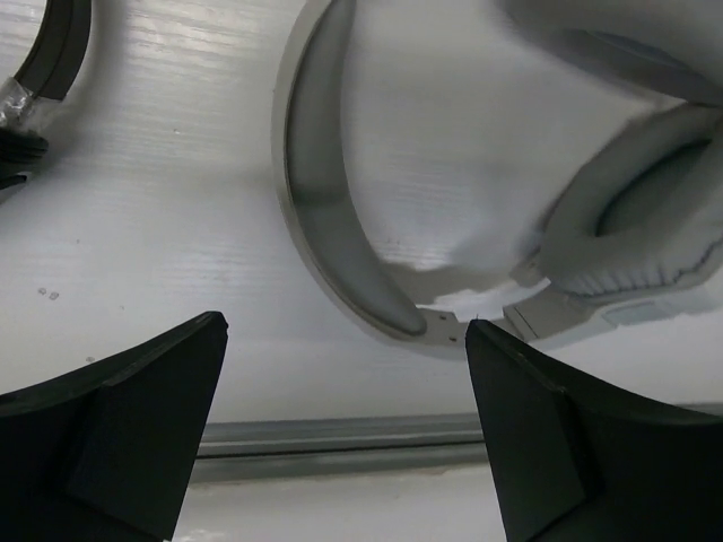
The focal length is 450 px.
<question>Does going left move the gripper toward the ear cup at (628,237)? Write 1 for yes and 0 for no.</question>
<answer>0</answer>
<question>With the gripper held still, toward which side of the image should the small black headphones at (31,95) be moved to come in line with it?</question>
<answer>Right.</answer>
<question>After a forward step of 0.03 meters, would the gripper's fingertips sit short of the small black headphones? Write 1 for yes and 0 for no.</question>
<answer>1</answer>
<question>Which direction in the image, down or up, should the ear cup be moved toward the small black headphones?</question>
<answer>Up.</answer>
